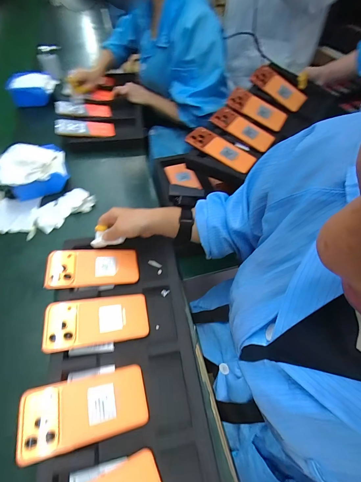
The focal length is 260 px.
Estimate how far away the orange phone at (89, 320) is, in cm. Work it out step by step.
Edges: (43, 329), (147, 312)
Actual size across the view ≈ 17.6 cm
Size in the image = √((147 − 43)² + (329 − 312)²) = 105 px
Distance from the camera = focal length × actual size / size in the image = 260 × 17.6 / 105 = 43.6 cm
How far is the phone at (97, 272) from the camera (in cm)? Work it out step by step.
Edges: (45, 270), (138, 266)
Actual size across the view ≈ 17.7 cm
Size in the image = √((138 − 45)² + (270 − 266)²) = 93 px
Distance from the camera = focal length × actual size / size in the image = 260 × 17.7 / 93 = 49.5 cm
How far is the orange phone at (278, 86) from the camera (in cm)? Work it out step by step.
Edges: (254, 71), (301, 106)
Actual size across the view ≈ 17.0 cm
Size in the image = √((301 − 254)² + (106 − 71)²) = 59 px
Distance from the camera = focal length × actual size / size in the image = 260 × 17.0 / 59 = 74.9 cm
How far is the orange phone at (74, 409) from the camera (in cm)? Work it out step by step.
Edges: (16, 431), (146, 399)
Actual size across the view ≈ 18.4 cm
Size in the image = √((146 − 16)² + (431 − 399)²) = 134 px
Distance from the camera = focal length × actual size / size in the image = 260 × 18.4 / 134 = 35.7 cm
